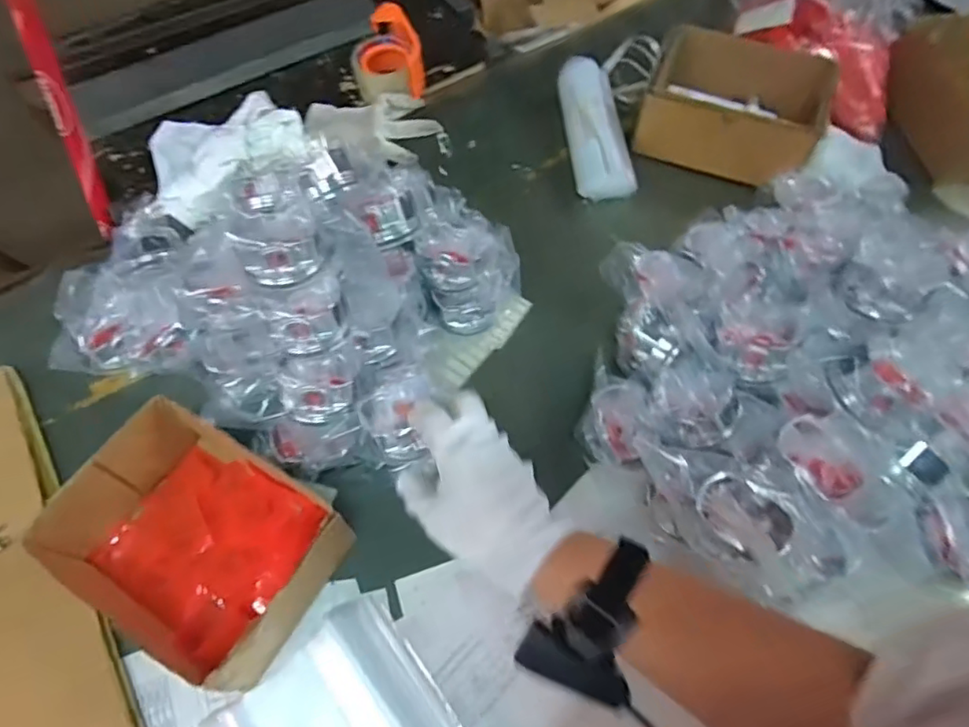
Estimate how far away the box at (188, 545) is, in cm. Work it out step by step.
Edges: (79, 467), (301, 621)
Physical span ≈ 22.8 cm
Apparent span = √((301 - 79)² + (621 - 467)²) = 270 px
Focal length ≈ 580 px
Distance from the camera = focal length · physical span / apparent span = 580 · 22.8 / 270 = 49.0 cm
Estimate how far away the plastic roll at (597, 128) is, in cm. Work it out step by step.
Edges: (574, 56), (610, 199)
Physical span ≈ 19.1 cm
Apparent span = √((610 - 574)² + (199 - 56)²) = 147 px
Distance from the camera = focal length · physical span / apparent span = 580 · 19.1 / 147 = 75.4 cm
